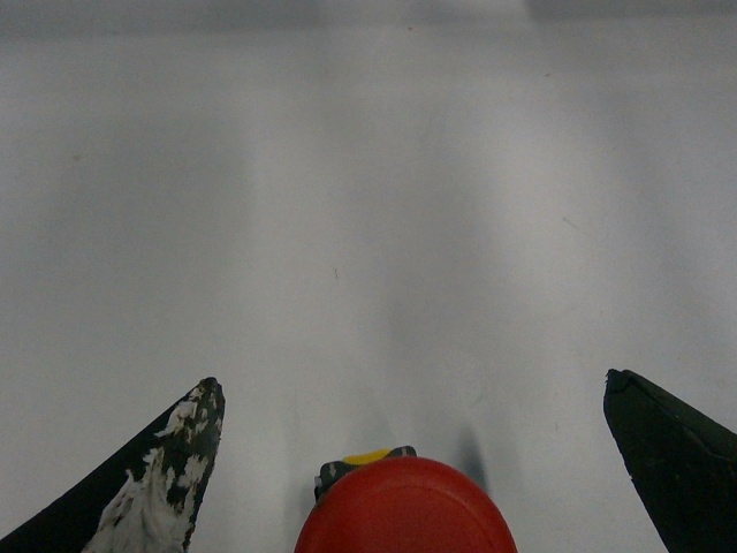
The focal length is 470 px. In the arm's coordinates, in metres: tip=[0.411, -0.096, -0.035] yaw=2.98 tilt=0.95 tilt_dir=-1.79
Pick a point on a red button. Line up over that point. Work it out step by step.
Red button: pixel (397, 504)
Where the gripper would land: (399, 421)
Offset right in the image ≈ -0.008 m
Offset up in the image ≈ -0.022 m
Image right, in the arm's axes = (cos(yaw), sin(yaw)) = (cos(2.98), sin(2.98)) = (-0.987, 0.161)
Image up, in the arm's axes = (-sin(yaw), cos(yaw)) = (-0.161, -0.987)
Move = offset right × image right + offset up × image up = -0.008 × (-0.987, 0.161) + (-0.022) × (-0.161, -0.987) = (0.011, 0.020) m
Goal = tip + move = (0.411, -0.096) + (0.011, 0.020) = (0.422, -0.076) m
Distance to move = √(0.011² + 0.020²) = 0.023 m
Lined up to begin with (within 0.02 m)? 0.023 ≥ 0.02, so no
